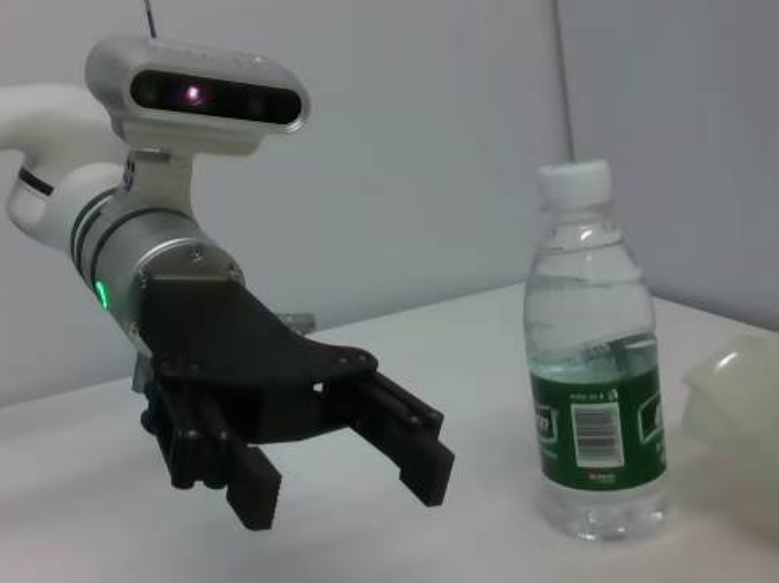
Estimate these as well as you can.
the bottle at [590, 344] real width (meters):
0.06
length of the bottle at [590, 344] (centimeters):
18
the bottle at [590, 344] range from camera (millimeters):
444
